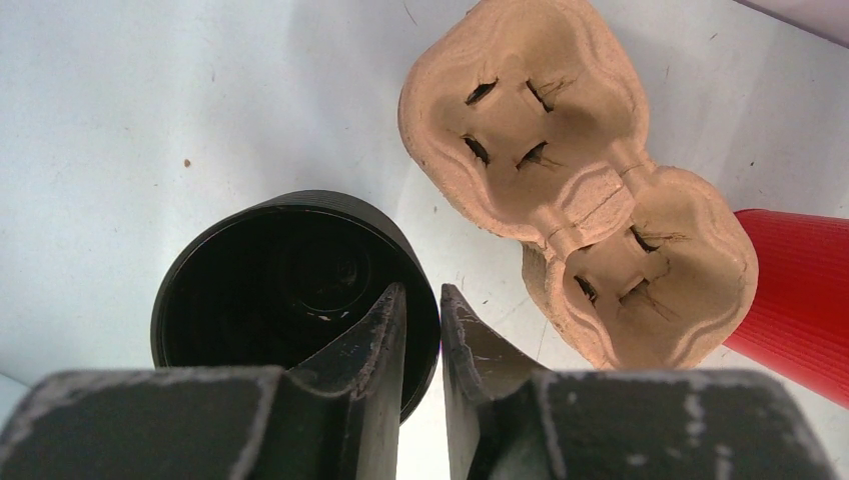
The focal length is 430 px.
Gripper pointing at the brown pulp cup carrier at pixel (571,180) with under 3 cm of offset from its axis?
no

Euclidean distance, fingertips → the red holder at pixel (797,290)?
23.0 cm

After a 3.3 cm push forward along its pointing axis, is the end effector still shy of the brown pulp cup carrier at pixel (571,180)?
yes

